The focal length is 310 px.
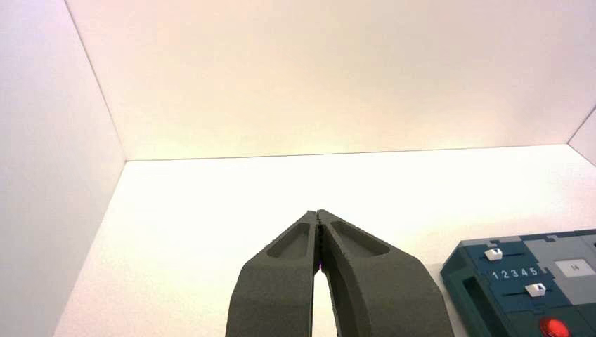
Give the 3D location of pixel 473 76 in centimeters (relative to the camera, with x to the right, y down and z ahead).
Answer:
(36.8, -19.7, 63.2)

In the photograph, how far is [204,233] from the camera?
1.768 feet

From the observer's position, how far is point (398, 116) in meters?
0.676

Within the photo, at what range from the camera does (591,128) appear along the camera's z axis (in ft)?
2.451

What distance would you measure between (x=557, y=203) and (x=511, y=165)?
0.128 meters

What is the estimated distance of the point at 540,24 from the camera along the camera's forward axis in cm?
57.6

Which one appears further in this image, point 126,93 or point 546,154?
point 546,154

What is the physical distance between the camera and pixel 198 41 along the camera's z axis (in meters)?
0.521

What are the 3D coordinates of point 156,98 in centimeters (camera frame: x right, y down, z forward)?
(-27.0, -13.9, 58.2)

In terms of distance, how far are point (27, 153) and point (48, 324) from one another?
0.230m

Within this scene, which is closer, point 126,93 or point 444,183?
point 126,93

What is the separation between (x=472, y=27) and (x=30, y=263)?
31.03 inches

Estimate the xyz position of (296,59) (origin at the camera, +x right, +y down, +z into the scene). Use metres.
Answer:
(-0.002, -0.207, 0.561)

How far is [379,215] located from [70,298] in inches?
20.66

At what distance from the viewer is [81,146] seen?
0.497m

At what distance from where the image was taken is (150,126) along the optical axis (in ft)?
2.035

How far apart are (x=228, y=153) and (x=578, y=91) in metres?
0.814

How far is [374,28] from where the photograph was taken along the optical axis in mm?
541

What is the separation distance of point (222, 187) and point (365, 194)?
0.294 m

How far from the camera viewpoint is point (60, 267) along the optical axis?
1.424 feet

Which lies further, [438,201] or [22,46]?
[438,201]

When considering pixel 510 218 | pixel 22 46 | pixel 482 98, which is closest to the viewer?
pixel 22 46

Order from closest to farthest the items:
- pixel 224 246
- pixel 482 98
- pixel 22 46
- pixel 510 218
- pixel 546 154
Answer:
pixel 22 46, pixel 224 246, pixel 510 218, pixel 482 98, pixel 546 154
